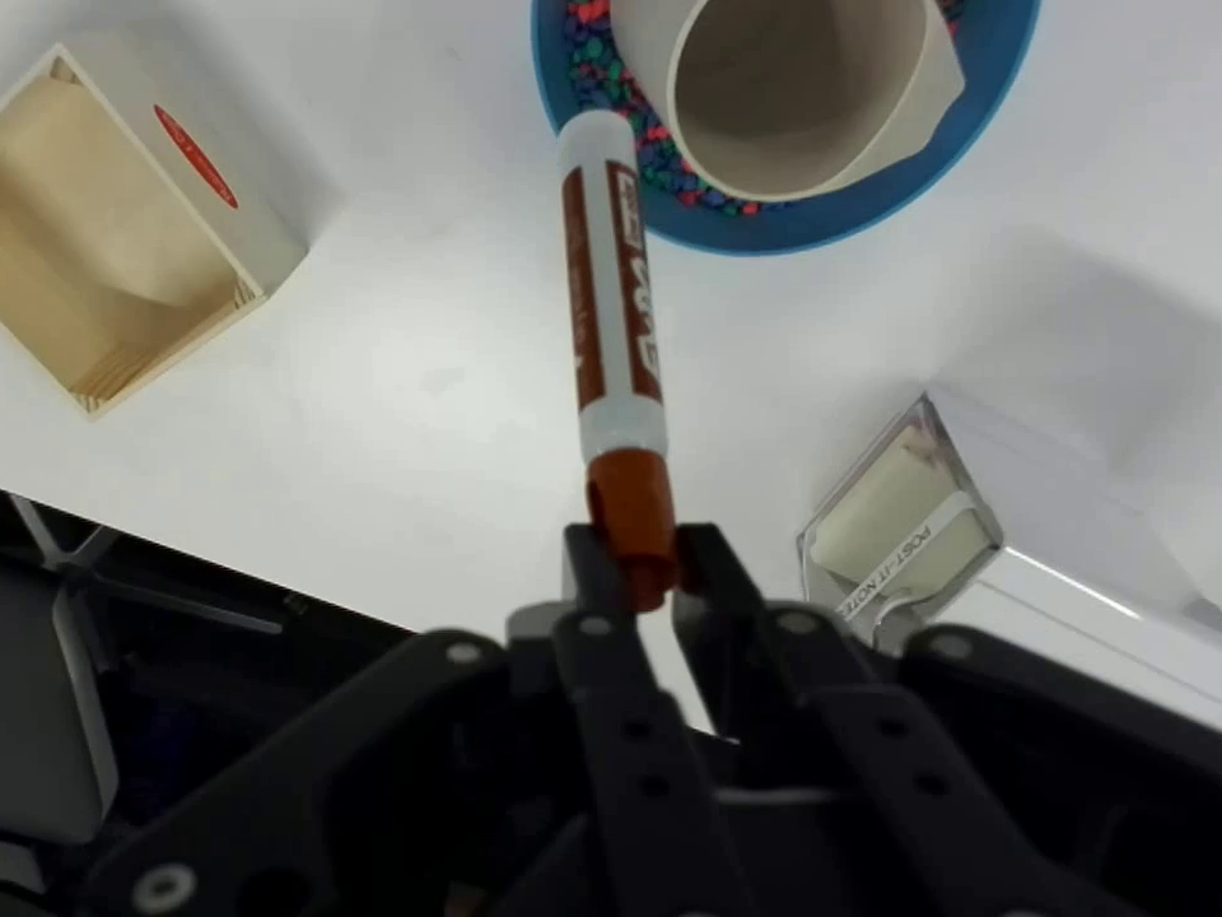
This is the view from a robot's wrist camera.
- Which is nearer in depth, the box or the marker?
- The marker
- Is the marker's width under 0.03 m?
- Yes
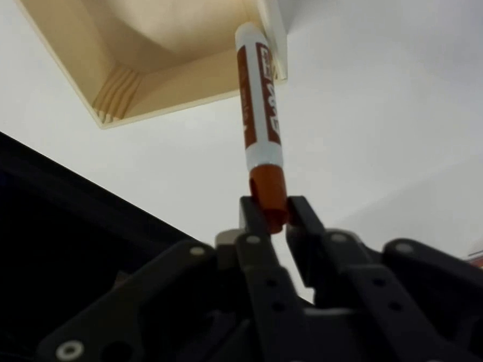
- Which is nearer in depth, the tan wooden box or the white-barrelled marker?
- The white-barrelled marker
